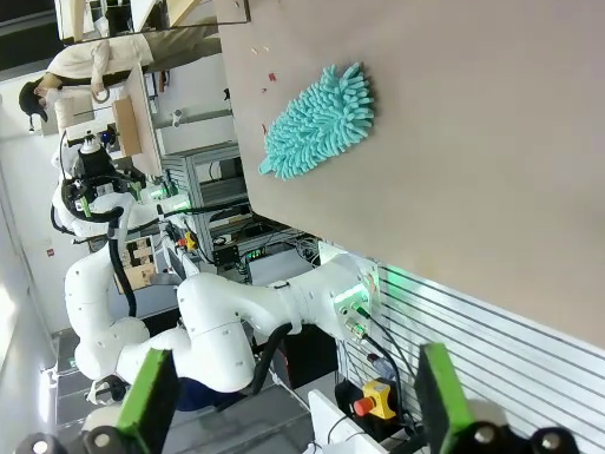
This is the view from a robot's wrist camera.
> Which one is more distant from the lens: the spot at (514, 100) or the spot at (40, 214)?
the spot at (40, 214)
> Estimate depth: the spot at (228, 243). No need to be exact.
about 2.6 meters
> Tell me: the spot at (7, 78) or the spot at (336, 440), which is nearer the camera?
the spot at (336, 440)
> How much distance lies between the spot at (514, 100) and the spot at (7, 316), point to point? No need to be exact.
about 4.9 meters
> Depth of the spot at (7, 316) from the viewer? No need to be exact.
about 3.7 meters
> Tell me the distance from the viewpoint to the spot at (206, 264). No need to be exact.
about 2.4 meters
